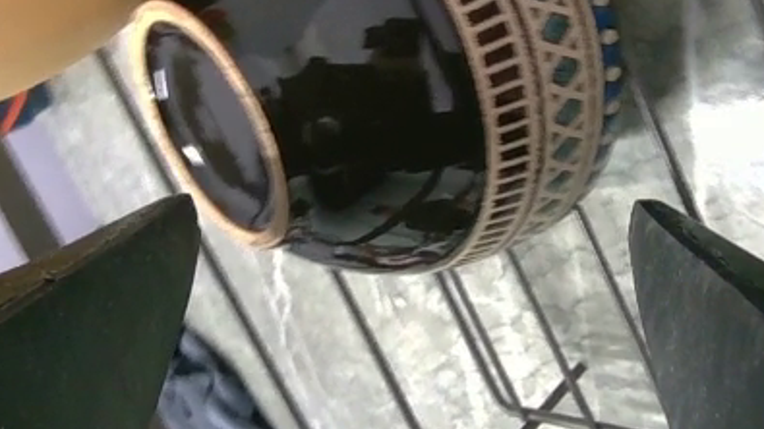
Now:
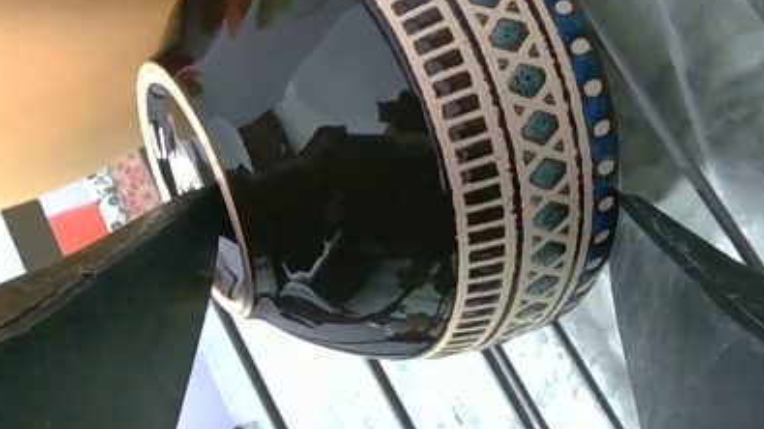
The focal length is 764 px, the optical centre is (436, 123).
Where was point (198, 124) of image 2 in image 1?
[238, 81]
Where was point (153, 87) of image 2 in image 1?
[160, 25]
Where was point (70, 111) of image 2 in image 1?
[39, 13]
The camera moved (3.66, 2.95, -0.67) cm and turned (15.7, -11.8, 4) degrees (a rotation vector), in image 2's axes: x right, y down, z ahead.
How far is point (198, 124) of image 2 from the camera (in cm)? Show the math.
Match in image 1: (238, 81)
Lens distortion: small
With the camera's turn undone = (238, 81) rotated by (-15.7, 11.8, -4) degrees = (403, 300)
Disparity in x = 403 - 198 = 205 px
Pixels from centre = 403 - 436 = -33 px
Depth = (focal length × move right - pixels from centre × move ahead) / disparity = (764 × 3.66 - (-33) × (-0.67)) / 205 = (2796.24 - 22.11) / 205 = 2774.13 / 205 = 13.5 cm
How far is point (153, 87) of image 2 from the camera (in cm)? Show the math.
Match in image 1: (160, 25)
Lens distortion: small
With the camera's turn undone = (160, 25) rotated by (-15.7, 11.8, -4) degrees = (329, 249)
Disparity in x = 329 - 153 = 176 px
Pixels from centre = 329 - 436 = -107 px
Depth = (focal length × move right - pixels from centre × move ahead) / disparity = (764 × 3.66 - (-107) × (-0.67)) / 176 = (2796.24 - 71.69) / 176 = 2724.55 / 176 = 15.5 cm
